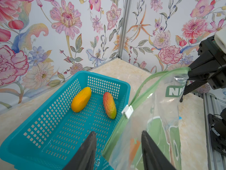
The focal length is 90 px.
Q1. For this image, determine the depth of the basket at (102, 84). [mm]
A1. approximately 472 mm

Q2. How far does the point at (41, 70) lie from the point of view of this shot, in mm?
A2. approximately 460 mm

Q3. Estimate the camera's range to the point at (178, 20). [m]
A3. approximately 0.567 m

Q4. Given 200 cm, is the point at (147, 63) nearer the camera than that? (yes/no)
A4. yes

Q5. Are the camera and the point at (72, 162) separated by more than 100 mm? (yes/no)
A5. no

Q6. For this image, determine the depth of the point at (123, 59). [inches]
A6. approximately 37.6 in

